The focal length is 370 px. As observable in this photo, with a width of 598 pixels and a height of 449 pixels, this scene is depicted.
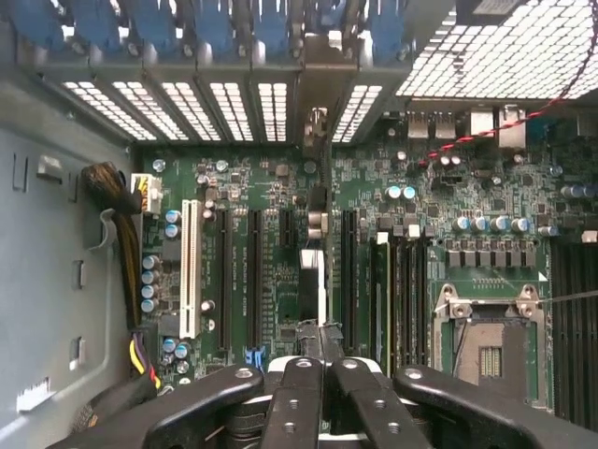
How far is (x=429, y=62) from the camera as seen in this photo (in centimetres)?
17.5

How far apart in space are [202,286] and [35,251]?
104 millimetres

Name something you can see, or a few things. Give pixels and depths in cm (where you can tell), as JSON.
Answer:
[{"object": "motherboard", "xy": [234, 196], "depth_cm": 24.4}, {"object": "gpu", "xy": [312, 281]}]

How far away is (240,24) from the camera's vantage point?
13.4 cm

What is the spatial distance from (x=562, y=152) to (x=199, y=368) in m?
0.288

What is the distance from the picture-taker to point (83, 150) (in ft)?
0.607

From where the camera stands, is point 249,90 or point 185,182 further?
point 185,182

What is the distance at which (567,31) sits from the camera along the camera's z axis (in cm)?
15.0

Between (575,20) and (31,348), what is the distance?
253 millimetres

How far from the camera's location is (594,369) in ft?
0.801

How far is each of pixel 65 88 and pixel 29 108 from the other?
0.66 inches

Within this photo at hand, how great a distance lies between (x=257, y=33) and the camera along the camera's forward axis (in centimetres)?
12.8

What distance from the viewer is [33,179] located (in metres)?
0.148

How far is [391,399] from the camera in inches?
3.50

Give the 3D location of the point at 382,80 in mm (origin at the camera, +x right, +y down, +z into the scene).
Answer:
(35, -60, 149)

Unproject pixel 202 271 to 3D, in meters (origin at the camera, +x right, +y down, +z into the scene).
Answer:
(-0.062, 0.028, 0.240)

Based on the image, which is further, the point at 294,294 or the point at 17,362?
the point at 294,294

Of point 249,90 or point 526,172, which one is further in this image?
point 526,172
